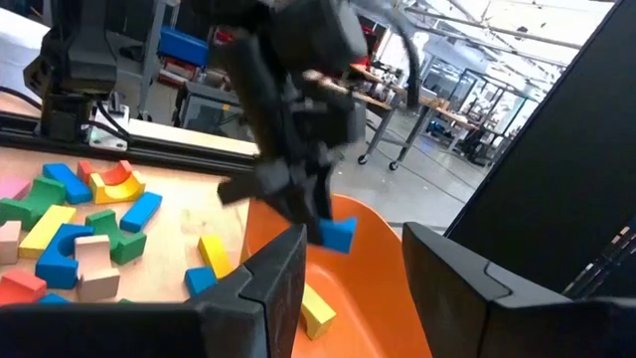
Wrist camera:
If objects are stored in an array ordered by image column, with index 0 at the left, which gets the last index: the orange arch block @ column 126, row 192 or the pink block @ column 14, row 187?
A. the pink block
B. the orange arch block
B. the orange arch block
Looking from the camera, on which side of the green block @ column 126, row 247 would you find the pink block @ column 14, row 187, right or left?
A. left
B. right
A. left
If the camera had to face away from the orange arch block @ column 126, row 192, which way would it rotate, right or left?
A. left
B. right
B. right
